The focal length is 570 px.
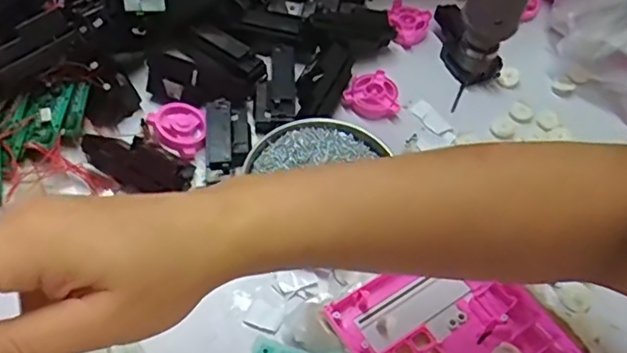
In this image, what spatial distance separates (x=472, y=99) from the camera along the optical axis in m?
0.577

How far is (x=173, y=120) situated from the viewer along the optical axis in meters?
0.529

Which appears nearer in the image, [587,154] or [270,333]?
[587,154]

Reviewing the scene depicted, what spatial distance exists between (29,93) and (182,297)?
0.358m

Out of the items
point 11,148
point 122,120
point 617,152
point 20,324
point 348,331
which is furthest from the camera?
point 122,120

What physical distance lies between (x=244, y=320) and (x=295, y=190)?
21.1 cm

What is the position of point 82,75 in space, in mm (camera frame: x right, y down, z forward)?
(-207, -91, 524)

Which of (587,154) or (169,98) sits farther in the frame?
(169,98)

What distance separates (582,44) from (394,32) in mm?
194

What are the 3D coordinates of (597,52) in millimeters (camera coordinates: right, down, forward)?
(288, -126, 570)

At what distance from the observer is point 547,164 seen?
0.291 metres

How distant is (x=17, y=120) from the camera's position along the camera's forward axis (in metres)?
0.505

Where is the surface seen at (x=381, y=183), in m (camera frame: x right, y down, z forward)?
(0.033, 0.003, 0.272)

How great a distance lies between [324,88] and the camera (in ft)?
1.816

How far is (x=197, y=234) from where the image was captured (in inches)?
9.52

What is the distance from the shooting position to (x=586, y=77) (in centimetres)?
58.3

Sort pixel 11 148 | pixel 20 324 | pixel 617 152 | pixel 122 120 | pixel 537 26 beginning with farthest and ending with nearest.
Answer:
pixel 537 26, pixel 122 120, pixel 11 148, pixel 617 152, pixel 20 324

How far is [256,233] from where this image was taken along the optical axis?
0.253 metres

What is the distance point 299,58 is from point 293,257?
364 mm

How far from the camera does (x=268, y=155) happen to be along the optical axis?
50.8 centimetres

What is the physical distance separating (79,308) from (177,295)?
0.123ft

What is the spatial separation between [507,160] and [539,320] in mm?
170

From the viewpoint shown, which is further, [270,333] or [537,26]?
[537,26]
